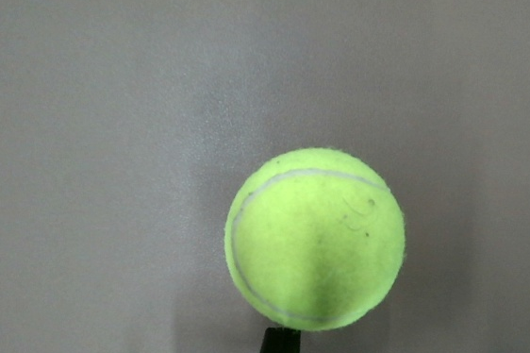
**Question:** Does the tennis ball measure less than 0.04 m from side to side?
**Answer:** No

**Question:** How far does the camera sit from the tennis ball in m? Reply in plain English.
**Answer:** The tennis ball sits about 0.120 m away.

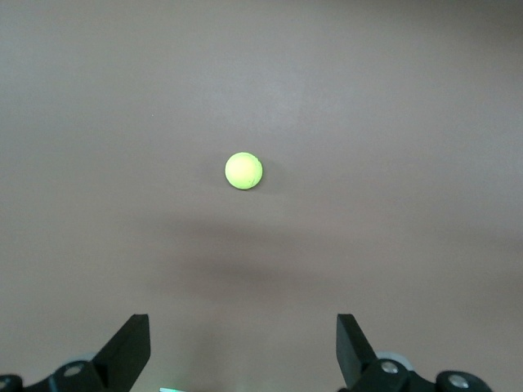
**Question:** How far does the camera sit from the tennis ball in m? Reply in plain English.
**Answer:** The tennis ball sits about 0.557 m away.

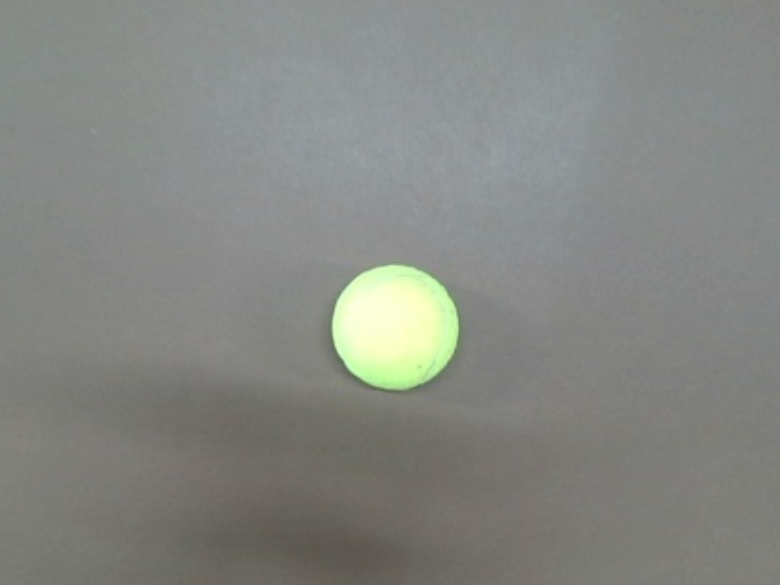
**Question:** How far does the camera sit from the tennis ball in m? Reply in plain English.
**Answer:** The tennis ball sits about 0.377 m away.

